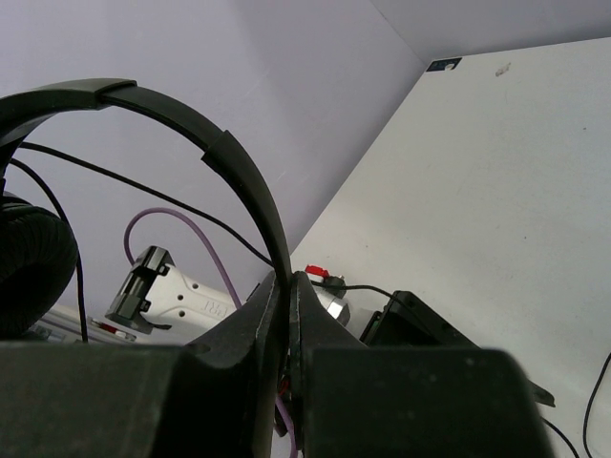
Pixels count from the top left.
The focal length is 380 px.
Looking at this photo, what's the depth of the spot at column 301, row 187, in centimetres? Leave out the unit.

99.2

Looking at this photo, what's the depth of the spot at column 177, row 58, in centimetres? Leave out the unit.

79.5

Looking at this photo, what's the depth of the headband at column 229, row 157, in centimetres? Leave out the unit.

10.8

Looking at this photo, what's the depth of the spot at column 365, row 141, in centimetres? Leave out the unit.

100.8

